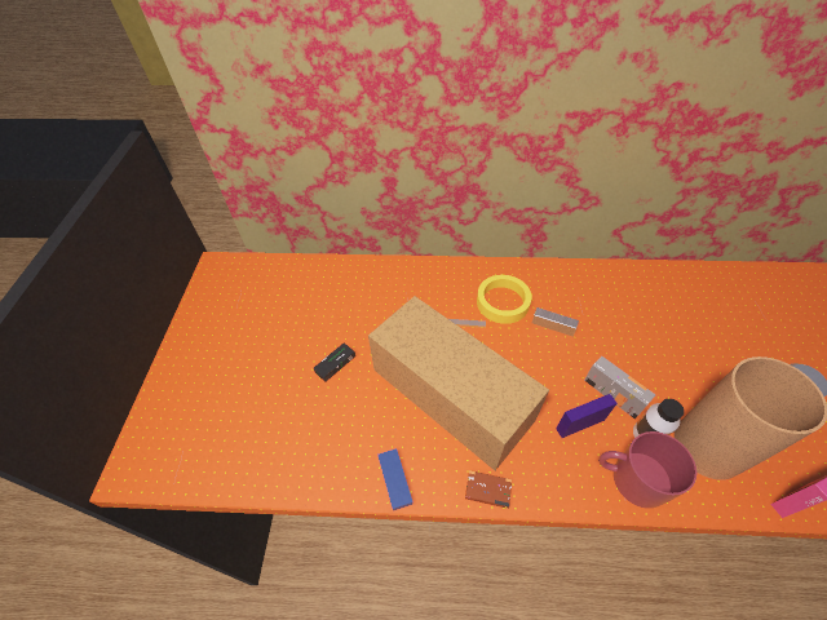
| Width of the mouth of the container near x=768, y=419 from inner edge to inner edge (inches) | 3.8 inches |
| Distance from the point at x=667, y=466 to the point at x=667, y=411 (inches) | 3.5 inches |
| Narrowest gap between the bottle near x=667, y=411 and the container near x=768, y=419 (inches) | 0.6 inches |
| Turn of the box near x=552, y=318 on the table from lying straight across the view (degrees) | 24° |
